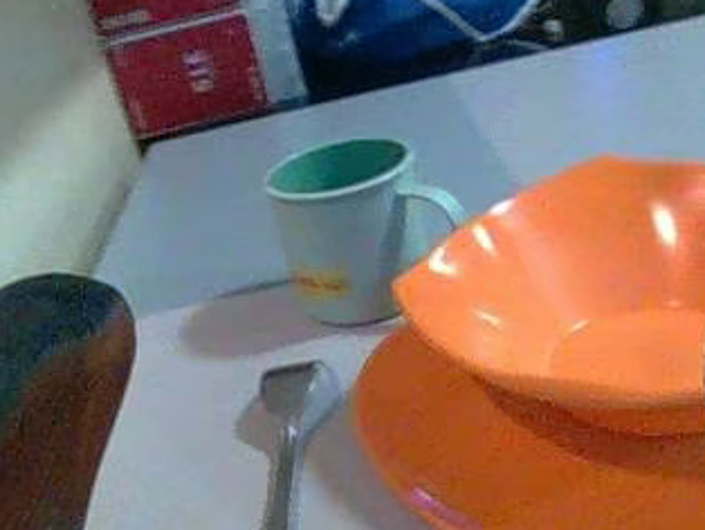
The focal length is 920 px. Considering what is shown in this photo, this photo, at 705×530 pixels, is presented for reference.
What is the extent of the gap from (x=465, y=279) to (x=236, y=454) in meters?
0.12

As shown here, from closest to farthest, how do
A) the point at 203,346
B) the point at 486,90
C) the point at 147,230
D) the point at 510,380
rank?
the point at 510,380 → the point at 203,346 → the point at 147,230 → the point at 486,90

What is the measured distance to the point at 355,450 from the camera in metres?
0.38

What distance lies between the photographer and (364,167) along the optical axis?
19.67 inches

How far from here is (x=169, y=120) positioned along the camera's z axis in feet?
2.99

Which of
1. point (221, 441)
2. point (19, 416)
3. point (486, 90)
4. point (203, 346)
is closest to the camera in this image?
point (19, 416)

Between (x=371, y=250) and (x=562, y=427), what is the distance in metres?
0.14

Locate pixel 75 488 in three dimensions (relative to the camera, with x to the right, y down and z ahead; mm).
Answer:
(-26, 21, 87)

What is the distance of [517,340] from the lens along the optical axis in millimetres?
388

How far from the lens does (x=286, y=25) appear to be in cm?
91.4

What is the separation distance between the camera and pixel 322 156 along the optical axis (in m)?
0.51

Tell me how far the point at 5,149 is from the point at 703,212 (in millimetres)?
451

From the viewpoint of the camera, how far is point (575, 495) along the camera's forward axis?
12.71 inches

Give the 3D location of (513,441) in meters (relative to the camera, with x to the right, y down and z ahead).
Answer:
(0.062, 0.068, 0.353)

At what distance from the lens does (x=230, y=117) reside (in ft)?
3.01

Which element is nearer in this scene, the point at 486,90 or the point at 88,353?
the point at 88,353

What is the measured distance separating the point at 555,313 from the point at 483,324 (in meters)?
0.04

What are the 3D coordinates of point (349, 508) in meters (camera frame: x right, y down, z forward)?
(-0.001, 0.093, 0.353)

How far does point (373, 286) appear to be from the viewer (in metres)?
0.46

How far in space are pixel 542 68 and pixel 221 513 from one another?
577mm

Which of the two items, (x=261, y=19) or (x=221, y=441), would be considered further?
(x=261, y=19)

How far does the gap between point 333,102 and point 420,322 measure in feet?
1.78

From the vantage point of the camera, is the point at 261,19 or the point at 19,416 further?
the point at 261,19
